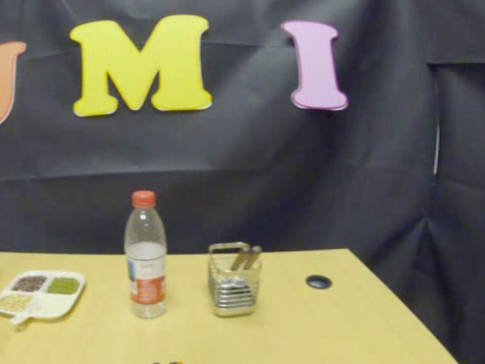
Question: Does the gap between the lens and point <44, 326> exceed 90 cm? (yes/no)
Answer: No

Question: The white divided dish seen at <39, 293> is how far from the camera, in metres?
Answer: 0.459 m

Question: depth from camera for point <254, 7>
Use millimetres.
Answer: 778 mm

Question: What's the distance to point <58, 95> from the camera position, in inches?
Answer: 28.1 in

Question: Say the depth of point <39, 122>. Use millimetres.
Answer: 709 mm

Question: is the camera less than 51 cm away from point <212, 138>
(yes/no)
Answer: No

